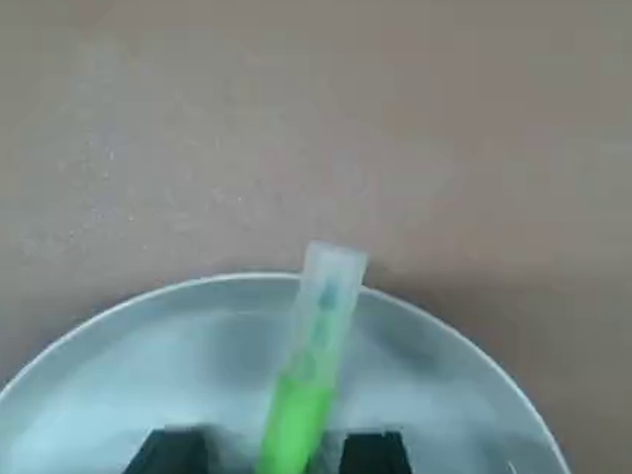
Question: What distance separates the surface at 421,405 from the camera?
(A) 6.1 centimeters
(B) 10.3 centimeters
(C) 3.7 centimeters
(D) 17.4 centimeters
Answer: (D)

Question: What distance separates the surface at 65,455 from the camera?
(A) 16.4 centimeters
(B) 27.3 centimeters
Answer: (A)

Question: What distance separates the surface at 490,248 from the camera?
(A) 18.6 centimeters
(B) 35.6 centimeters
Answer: (A)

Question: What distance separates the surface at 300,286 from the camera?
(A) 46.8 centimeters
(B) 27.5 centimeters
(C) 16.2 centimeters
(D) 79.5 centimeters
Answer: (C)

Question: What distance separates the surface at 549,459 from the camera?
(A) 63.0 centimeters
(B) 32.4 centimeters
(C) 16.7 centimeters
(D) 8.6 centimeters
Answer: (C)

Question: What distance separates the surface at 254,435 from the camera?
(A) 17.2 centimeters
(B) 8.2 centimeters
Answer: (A)

